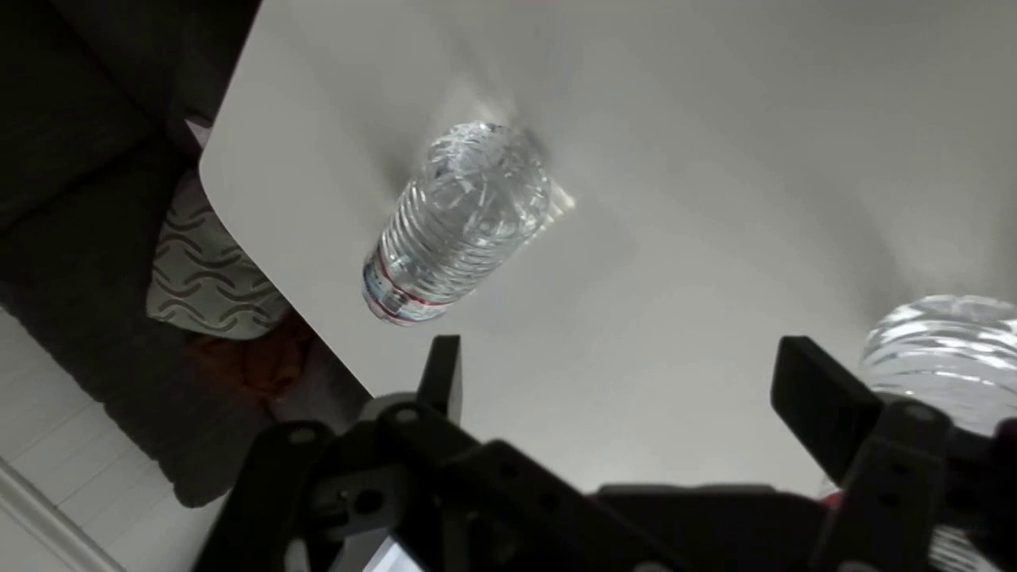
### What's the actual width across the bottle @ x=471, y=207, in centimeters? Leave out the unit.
6

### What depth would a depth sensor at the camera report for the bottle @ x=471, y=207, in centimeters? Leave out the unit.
27

